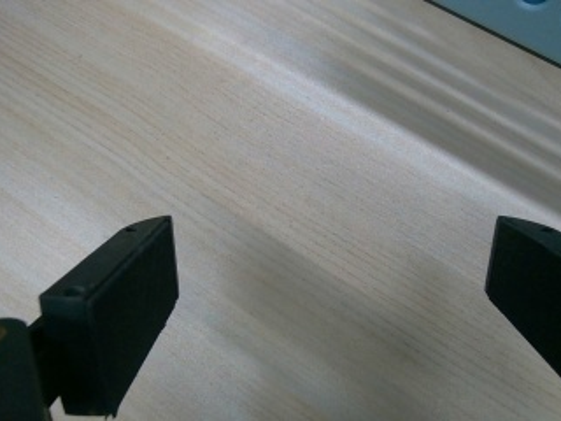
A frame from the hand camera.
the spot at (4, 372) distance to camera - 5cm
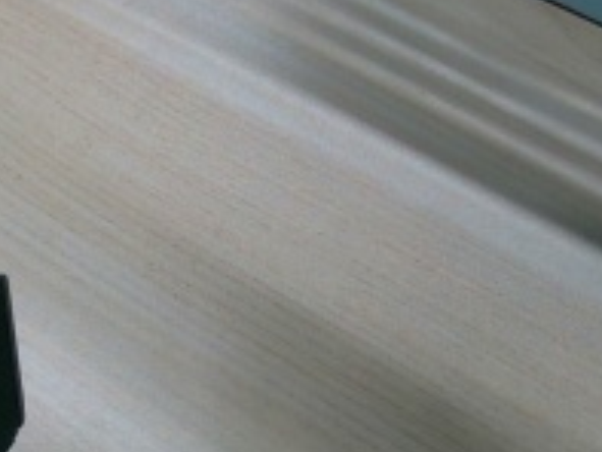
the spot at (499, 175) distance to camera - 15cm
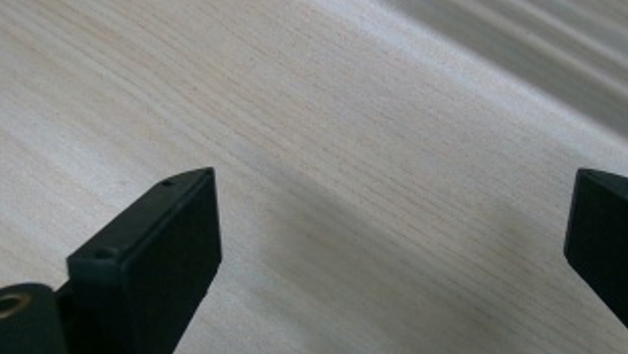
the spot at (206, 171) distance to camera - 9cm
